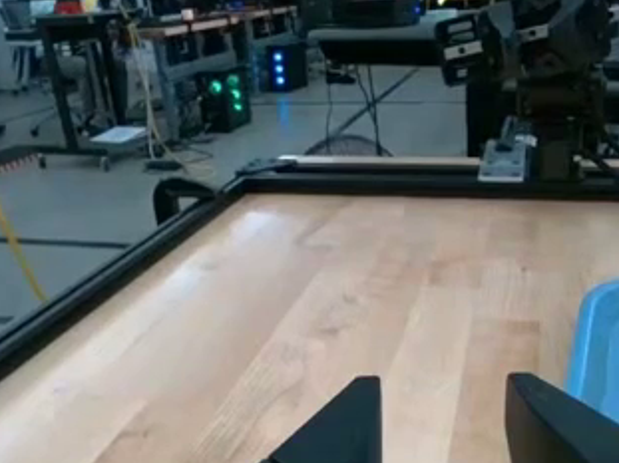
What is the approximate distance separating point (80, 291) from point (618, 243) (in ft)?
1.515

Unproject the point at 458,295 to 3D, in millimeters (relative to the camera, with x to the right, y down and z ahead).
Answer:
(118, 50, 495)

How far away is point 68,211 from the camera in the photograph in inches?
144.29

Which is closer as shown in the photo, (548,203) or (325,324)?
(325,324)

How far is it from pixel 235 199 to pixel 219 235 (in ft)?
0.357

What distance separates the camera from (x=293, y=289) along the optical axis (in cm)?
53.1

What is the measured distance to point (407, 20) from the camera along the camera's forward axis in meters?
1.252

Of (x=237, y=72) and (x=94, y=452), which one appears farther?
(x=237, y=72)

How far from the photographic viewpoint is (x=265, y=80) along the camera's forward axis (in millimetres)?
6126

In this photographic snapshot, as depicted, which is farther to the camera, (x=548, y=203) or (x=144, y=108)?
(x=144, y=108)

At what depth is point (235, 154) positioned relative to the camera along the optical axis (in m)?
4.592

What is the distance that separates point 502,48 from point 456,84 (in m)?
0.055

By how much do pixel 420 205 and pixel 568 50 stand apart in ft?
0.803

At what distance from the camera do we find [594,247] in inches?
21.89

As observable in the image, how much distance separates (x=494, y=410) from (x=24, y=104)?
5791mm

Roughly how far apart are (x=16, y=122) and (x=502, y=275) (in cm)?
539.1

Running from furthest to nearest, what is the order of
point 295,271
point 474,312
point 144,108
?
point 144,108 > point 295,271 > point 474,312

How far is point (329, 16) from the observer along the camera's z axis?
1.331 metres

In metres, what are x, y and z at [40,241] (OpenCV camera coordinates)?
(-1.278, 0.055, 3.245)

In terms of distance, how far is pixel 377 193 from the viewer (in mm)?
749

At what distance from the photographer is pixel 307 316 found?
1.584ft

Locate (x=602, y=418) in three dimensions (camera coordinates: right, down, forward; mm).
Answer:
(39, 25, 81)

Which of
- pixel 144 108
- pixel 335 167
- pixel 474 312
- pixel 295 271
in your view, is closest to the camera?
pixel 474 312
